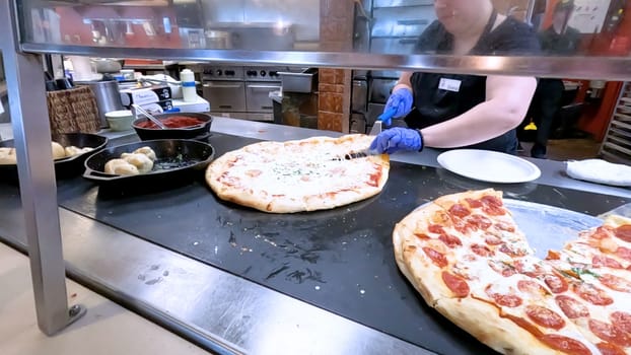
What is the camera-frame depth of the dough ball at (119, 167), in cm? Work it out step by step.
Edge pixels: (104, 169), (139, 170)
True span across the line of sight ~ 10.1 cm
Apparent span = sqrt((139 - 104)**2 + (170 - 169)**2) = 35 px
Focal length ~ 360 px
Distance = focal length * true span / apparent span = 360 * 10.1 / 35 = 103.9 cm
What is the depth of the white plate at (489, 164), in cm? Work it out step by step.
Edge pixels: (436, 158), (541, 174)
True span across the line of sight ~ 38.7 cm
Apparent span = sqrt((541 - 436)**2 + (174 - 158)**2) = 106 px
Distance = focal length * true span / apparent span = 360 * 38.7 / 106 = 131.4 cm
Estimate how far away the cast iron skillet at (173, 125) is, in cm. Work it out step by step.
Edge pixels: (132, 127), (211, 125)
True span across the line of sight ~ 32.1 cm
Apparent span = sqrt((211 - 132)**2 + (127 - 125)**2) = 79 px
Distance = focal length * true span / apparent span = 360 * 32.1 / 79 = 146.3 cm
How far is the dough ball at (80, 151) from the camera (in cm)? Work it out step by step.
Edge pixels: (64, 151), (94, 149)
True span across the line of sight ~ 9.8 cm
Apparent span = sqrt((94 - 64)**2 + (151 - 149)**2) = 30 px
Distance = focal length * true span / apparent span = 360 * 9.8 / 30 = 117.6 cm
